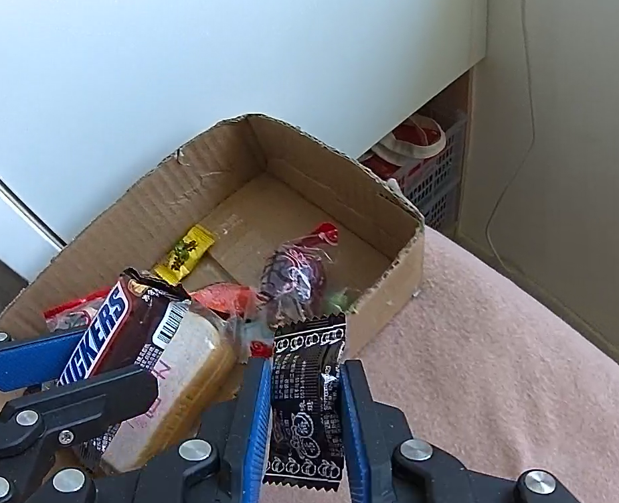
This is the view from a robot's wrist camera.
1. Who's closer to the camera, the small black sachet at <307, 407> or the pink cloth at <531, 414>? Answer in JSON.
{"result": "small black sachet"}
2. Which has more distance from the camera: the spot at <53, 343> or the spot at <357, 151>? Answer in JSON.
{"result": "spot at <357, 151>"}
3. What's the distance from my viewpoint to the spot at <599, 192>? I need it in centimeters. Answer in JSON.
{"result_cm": 52.7}
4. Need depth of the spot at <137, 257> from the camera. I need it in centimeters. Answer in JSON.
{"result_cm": 28.7}
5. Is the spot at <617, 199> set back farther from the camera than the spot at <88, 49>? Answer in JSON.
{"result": true}
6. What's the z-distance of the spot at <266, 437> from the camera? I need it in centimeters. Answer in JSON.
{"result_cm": 10.4}
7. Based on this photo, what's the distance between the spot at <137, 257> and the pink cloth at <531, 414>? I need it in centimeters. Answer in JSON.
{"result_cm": 28.0}
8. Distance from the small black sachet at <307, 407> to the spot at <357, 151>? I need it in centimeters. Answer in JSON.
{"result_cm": 42.7}
